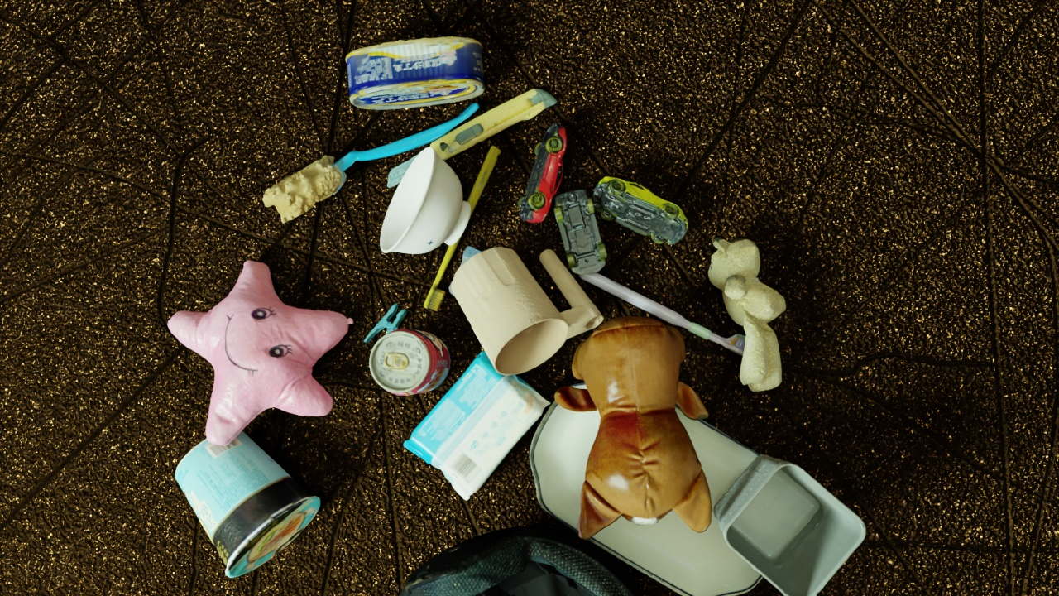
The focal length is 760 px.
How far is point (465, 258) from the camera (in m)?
0.804
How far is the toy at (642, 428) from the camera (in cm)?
70.8
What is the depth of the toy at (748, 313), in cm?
75.6
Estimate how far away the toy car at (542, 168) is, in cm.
80.1
